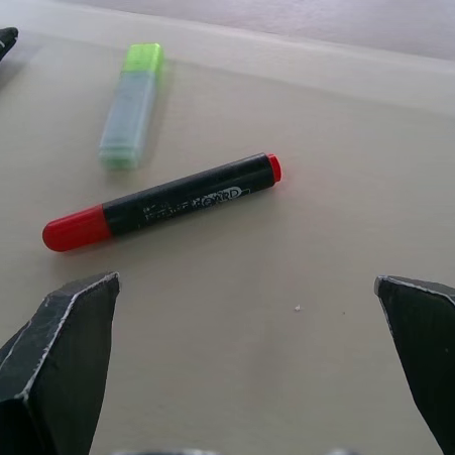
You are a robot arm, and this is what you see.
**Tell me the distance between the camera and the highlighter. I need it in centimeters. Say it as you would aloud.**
Twenty-three centimetres.

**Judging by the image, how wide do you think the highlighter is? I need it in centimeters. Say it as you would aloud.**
Two centimetres.

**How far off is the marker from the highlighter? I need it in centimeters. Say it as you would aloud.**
Seven centimetres.

